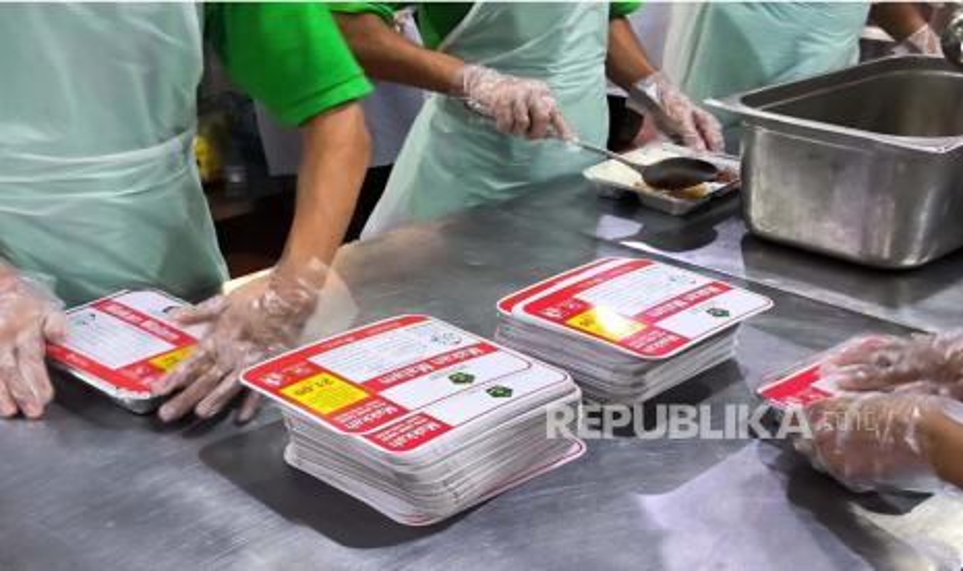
(1) The label sticker on lid at <400, 381> — real length? In feet, please. Digits only.
Solution: 0.8
(2) The plastic glove at <239, 340> and the metal tray with food at <657, 197>: which of them is farther from the lens?
Solution: metal tray with food
